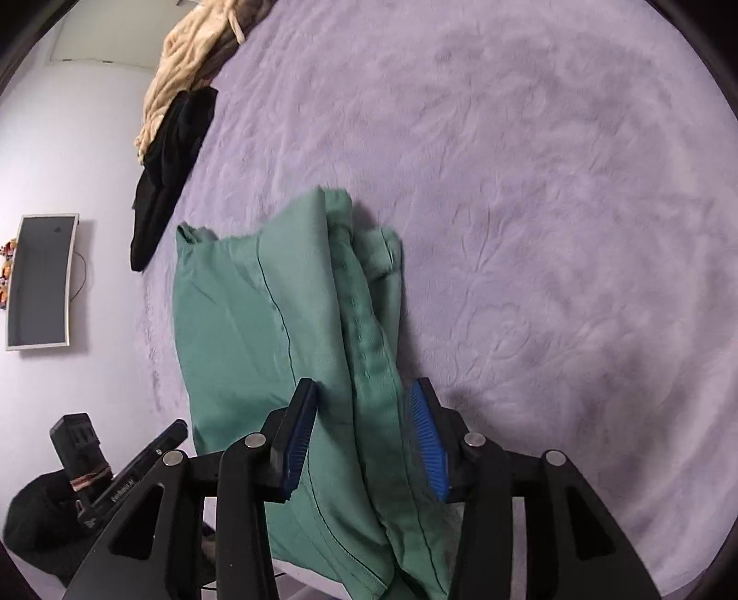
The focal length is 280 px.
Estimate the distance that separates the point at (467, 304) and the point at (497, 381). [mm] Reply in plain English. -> Looks like 40 mm.
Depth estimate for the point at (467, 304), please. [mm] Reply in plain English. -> About 129 mm from the camera.
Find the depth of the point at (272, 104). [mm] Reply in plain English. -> Roughly 232 mm.
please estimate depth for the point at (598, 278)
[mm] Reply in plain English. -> It's roughly 92 mm from the lens.
